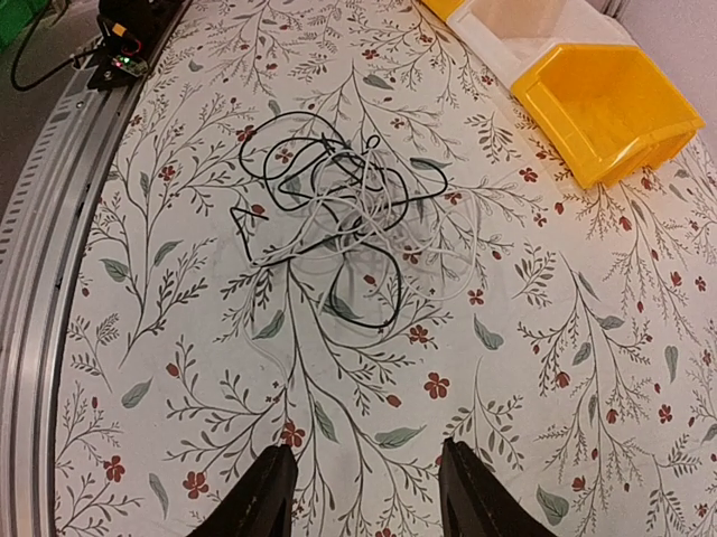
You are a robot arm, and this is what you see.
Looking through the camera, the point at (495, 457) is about 8.4 in away.
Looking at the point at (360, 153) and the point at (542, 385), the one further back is the point at (360, 153).
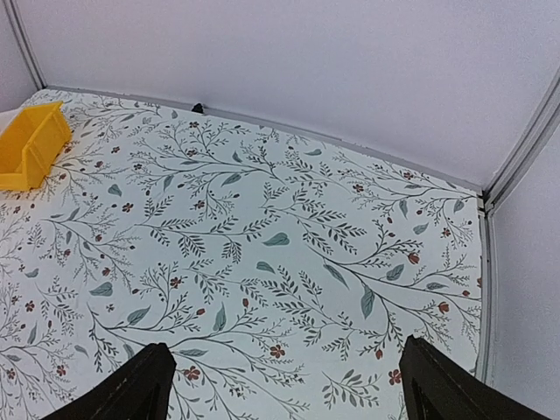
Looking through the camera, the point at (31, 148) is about 14.2 in away.
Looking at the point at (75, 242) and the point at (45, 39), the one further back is the point at (45, 39).
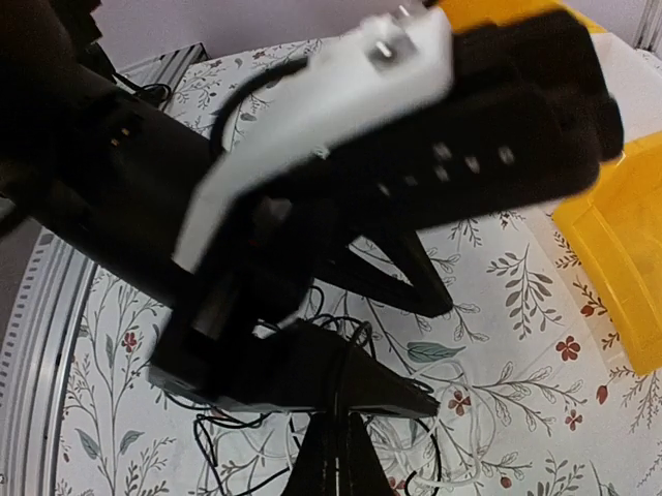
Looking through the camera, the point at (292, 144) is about 2.1 in away.
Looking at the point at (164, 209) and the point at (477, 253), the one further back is the point at (477, 253).
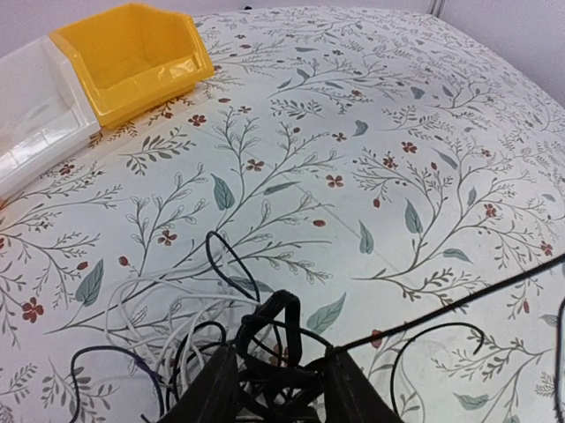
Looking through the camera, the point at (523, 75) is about 19.0 in away.
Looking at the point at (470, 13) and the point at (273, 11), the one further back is the point at (470, 13).
